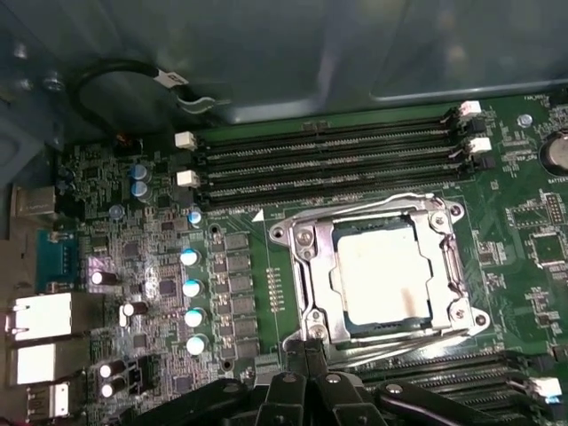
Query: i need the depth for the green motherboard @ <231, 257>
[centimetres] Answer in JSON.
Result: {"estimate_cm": 17.3}
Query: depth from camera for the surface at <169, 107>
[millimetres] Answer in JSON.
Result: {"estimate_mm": 173}
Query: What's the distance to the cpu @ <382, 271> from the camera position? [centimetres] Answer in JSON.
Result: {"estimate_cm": 17.1}
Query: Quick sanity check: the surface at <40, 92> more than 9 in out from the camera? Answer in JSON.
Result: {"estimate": false}
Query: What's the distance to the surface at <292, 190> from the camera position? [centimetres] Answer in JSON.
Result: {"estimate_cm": 18.4}
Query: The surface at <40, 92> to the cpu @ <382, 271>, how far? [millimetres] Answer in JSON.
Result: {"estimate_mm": 166}
